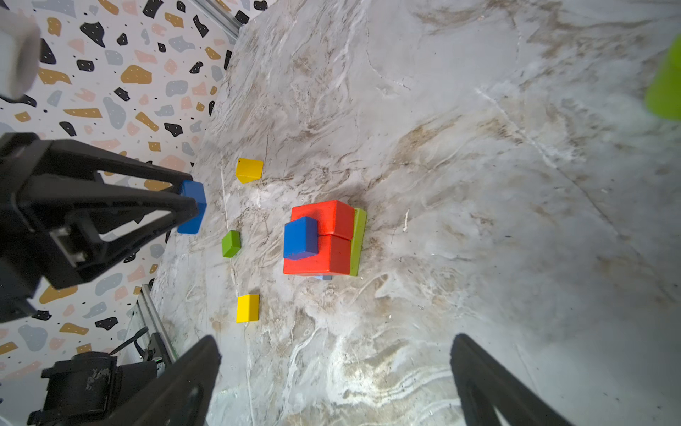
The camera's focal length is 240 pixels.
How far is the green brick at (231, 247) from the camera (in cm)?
36.0
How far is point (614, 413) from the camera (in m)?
0.117
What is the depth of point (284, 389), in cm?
25.1
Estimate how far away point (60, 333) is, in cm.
56.4
